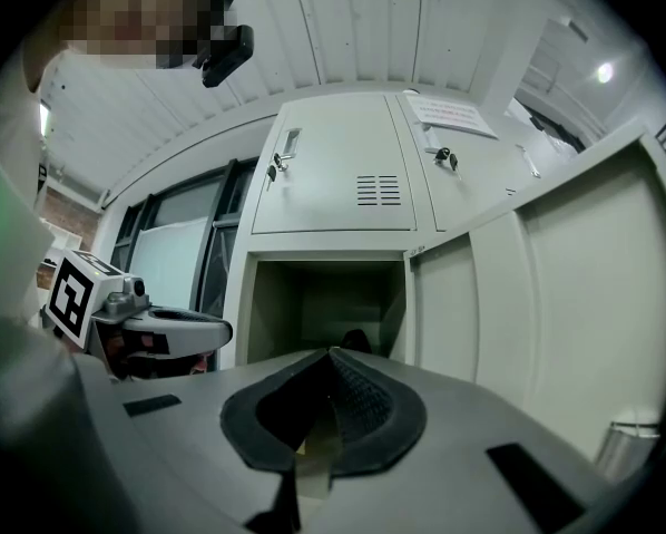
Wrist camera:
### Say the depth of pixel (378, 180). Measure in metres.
0.253 metres

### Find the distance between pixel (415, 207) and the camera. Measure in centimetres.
23.3 centimetres

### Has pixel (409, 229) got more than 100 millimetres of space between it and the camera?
yes

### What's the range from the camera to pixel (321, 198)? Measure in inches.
10.2 inches

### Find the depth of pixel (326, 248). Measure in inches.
9.3 inches

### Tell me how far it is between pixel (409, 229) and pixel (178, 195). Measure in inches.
100.5 inches

